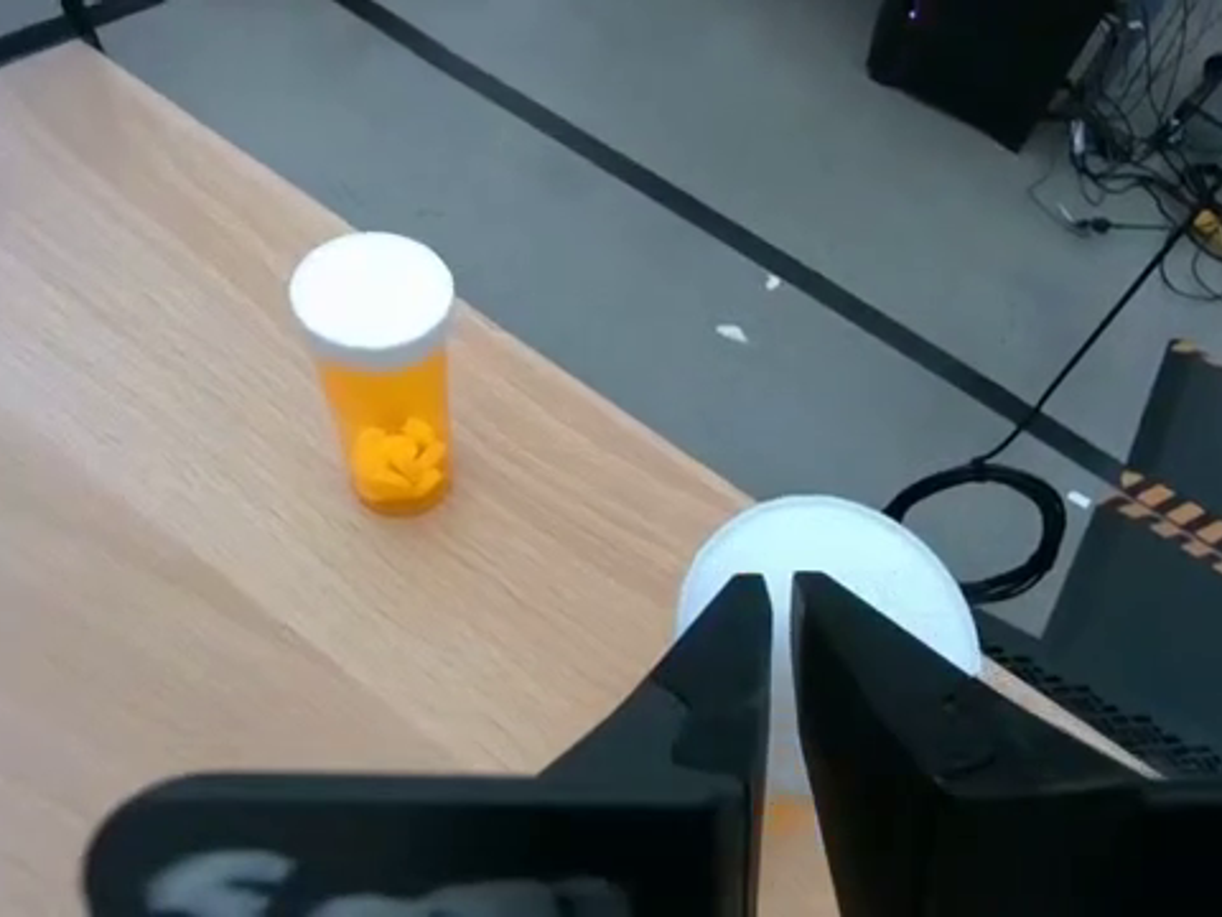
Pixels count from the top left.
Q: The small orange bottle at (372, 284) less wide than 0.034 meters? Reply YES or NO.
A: YES.
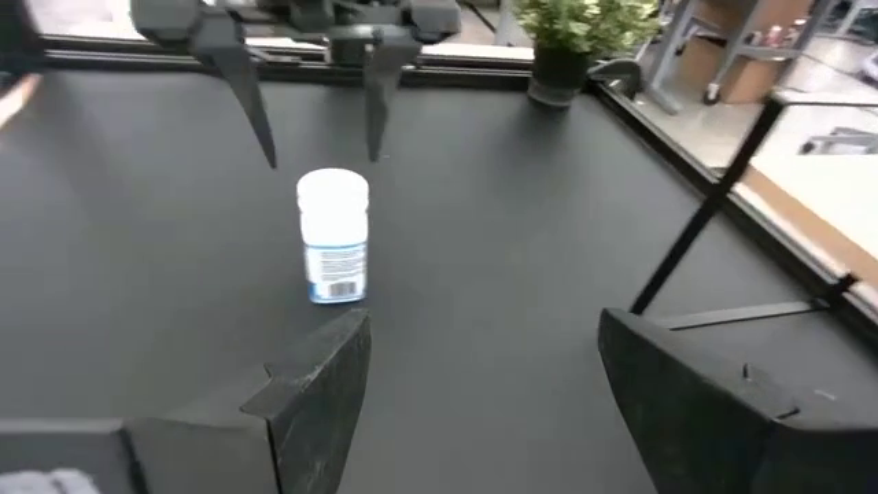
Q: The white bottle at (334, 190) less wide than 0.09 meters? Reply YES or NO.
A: YES.
